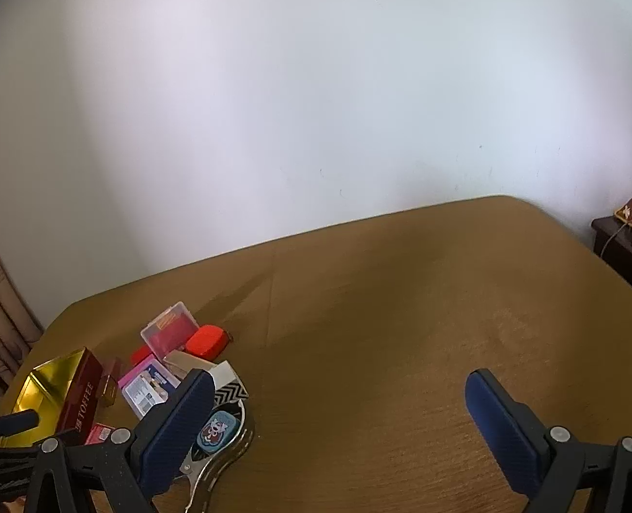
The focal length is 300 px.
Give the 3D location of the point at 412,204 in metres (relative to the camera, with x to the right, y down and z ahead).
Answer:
(0.170, -0.094, 0.507)

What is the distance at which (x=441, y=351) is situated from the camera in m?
0.23

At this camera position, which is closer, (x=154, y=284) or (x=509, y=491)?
(x=509, y=491)

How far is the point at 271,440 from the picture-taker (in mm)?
201

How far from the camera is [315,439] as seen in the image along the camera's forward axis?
0.19 m

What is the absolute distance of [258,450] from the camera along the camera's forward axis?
0.19m

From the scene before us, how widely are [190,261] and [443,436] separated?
1.817 feet

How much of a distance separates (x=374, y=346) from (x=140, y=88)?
22.25 inches

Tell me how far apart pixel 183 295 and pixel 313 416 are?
332 mm

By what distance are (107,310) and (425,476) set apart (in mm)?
633

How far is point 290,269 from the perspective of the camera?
0.43 metres

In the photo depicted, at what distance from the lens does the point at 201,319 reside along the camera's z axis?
0.38 meters

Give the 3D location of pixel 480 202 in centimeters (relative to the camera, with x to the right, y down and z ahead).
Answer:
(28.9, -10.2, 46.9)

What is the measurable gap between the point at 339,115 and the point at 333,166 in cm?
8.8

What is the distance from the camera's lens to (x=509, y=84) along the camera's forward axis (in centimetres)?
38.4

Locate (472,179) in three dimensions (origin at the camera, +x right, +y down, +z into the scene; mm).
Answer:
(279, -146, 478)

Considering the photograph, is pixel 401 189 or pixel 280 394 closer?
pixel 280 394

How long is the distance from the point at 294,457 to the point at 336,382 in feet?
0.25

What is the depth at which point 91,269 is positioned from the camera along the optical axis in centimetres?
59.8

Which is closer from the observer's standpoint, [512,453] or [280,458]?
[512,453]

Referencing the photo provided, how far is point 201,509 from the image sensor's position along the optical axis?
15.2 cm

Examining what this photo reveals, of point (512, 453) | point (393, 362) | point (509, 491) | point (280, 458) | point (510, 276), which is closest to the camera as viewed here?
point (512, 453)

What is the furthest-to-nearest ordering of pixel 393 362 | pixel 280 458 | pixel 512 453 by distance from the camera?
1. pixel 393 362
2. pixel 280 458
3. pixel 512 453
